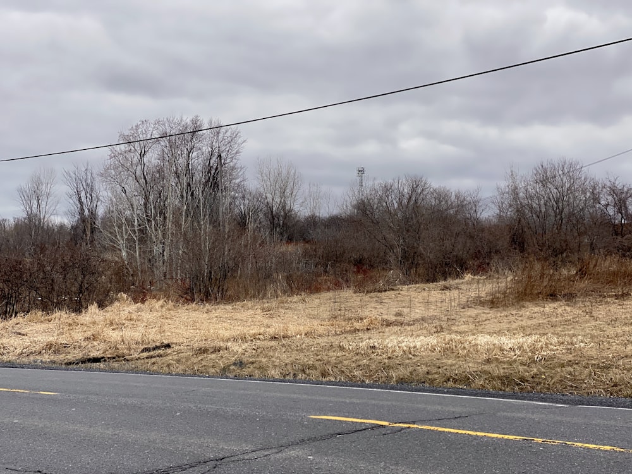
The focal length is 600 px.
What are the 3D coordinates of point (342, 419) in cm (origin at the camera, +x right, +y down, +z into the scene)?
(32, 219, 713)

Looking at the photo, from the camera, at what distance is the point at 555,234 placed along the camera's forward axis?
3578 cm

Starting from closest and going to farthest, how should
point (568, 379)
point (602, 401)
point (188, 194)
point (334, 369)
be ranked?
point (602, 401), point (568, 379), point (334, 369), point (188, 194)

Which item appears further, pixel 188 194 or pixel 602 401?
pixel 188 194

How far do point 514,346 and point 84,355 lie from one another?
34.0 ft

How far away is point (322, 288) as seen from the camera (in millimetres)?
32500

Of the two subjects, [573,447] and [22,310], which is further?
[22,310]

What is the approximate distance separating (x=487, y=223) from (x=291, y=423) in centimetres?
3930

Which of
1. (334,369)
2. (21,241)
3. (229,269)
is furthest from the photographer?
(21,241)

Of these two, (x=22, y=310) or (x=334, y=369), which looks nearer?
(x=334, y=369)

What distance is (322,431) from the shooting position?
21.5 ft

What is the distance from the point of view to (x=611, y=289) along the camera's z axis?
23.6 metres

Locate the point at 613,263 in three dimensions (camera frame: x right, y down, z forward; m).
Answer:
(12.46, 1.13, 25.02)

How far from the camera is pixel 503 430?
21.3 ft

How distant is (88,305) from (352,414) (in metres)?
21.2

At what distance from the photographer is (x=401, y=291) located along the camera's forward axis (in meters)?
30.2

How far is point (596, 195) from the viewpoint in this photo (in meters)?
41.3

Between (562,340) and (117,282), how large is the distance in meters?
22.5

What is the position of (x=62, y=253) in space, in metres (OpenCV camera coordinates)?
(-11.25, 0.71, 26.47)

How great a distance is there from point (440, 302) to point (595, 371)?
1481cm

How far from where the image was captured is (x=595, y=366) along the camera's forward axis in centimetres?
1030

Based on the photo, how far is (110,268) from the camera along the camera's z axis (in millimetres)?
28703

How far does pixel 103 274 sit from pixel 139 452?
23.1 m
